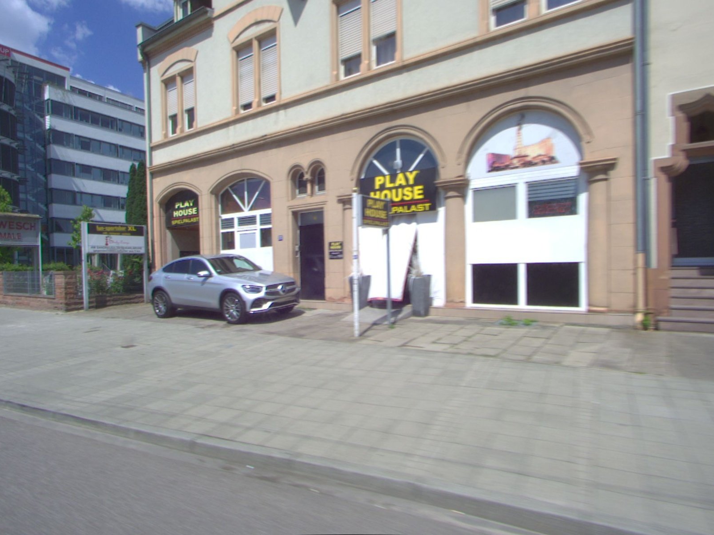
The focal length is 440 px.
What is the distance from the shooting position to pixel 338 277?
1168 centimetres

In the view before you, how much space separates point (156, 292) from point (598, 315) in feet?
34.4

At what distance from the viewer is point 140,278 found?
1668 cm

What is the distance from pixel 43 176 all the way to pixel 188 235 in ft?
136

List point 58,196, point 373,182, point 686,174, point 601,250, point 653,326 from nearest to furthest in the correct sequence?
point 653,326
point 601,250
point 686,174
point 373,182
point 58,196

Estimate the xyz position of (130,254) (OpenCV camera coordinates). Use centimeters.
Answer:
(-881, -47, 1687)

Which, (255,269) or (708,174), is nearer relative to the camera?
(708,174)

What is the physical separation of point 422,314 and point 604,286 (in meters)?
3.57

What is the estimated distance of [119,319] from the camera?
38.8 ft

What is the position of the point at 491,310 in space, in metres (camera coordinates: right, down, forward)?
(2.86, 0.87, 9.37)

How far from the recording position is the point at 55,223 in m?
47.6

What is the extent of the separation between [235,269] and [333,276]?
285 centimetres

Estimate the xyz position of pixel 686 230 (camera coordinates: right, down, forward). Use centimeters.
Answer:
(661, -71, 893)

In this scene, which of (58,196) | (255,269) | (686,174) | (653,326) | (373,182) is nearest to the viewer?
(653,326)

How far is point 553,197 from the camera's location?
889cm

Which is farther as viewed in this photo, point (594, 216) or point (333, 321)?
point (333, 321)

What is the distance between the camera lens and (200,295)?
35.4 feet

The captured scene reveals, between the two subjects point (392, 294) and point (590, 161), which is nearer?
point (590, 161)

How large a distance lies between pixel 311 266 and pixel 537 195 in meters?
6.38

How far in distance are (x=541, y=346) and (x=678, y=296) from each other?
3.11 metres

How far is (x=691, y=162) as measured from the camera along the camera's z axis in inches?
345

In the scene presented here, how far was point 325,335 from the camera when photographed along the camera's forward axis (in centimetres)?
842

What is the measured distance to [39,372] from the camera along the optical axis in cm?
624
